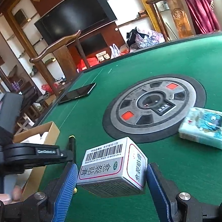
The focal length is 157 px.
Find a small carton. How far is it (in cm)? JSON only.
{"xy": [113, 170], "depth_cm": 9.8}
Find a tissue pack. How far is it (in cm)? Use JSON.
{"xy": [207, 127], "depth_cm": 17.9}
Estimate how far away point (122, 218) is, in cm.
16.7
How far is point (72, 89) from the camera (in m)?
0.639
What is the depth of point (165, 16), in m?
1.549
